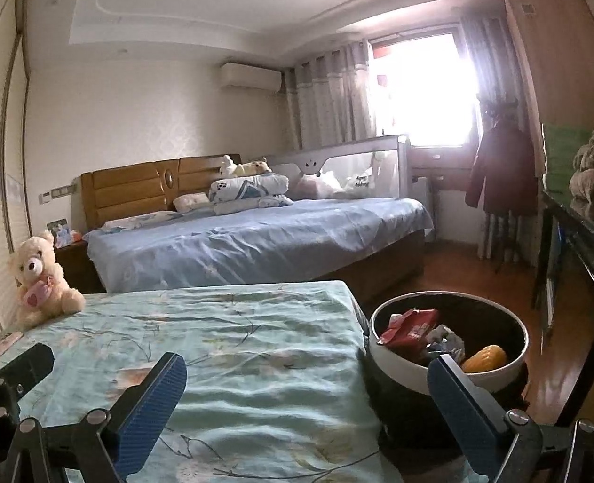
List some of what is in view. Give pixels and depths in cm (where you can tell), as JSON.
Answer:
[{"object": "bright window", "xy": [421, 84]}, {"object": "bin", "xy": [505, 372], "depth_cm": 19.6}, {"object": "bed", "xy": [251, 372], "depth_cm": 30.1}, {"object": "dark coat", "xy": [500, 169], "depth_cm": 160.3}]

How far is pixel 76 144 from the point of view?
1967 millimetres

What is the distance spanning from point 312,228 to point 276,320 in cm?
69.3

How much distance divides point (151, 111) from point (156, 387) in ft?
10.17

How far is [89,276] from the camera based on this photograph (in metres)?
1.85

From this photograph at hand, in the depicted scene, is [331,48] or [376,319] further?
[331,48]

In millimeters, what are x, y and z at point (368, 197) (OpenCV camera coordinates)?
(531, -337, 2114)

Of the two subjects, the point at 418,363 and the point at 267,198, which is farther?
the point at 267,198

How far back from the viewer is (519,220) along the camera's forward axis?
1.81m

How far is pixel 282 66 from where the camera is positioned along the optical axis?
3.25m

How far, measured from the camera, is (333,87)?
9.467 ft

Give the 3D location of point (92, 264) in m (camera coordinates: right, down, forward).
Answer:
(-1.620, 0.133, 1.874)

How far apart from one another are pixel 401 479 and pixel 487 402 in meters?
0.16

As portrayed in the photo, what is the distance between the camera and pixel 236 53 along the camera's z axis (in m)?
2.71

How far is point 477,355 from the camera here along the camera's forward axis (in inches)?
10.18

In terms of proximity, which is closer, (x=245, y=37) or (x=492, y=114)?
(x=492, y=114)

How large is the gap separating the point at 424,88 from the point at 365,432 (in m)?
3.04

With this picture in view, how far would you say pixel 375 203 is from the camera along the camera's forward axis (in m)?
1.59
